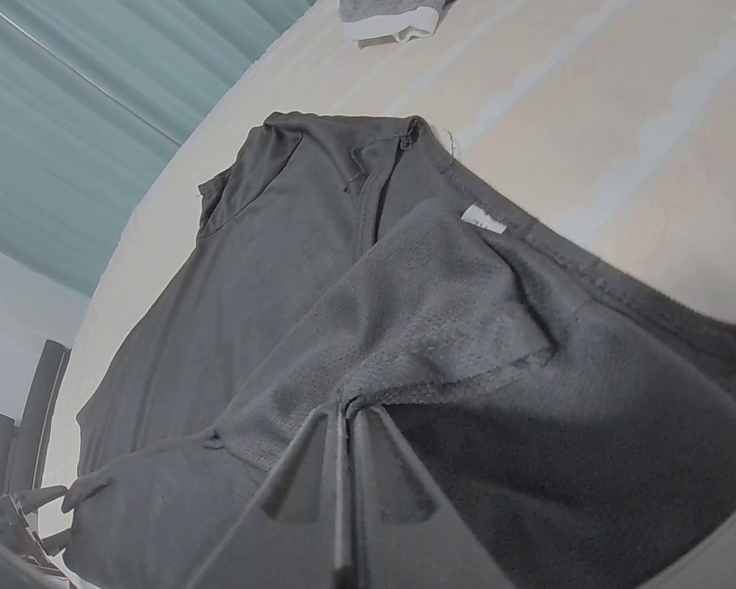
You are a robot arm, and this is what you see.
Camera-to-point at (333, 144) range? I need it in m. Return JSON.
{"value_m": 0.188}
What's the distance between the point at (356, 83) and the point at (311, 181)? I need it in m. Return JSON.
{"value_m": 0.126}
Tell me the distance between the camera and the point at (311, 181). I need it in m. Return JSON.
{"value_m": 0.209}
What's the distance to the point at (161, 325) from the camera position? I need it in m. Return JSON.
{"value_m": 0.282}
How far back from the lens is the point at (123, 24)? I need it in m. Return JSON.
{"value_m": 0.760}
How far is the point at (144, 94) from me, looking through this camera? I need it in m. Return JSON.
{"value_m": 1.041}
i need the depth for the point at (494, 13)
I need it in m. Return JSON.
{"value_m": 0.165}
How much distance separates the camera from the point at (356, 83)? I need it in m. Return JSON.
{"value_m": 0.244}
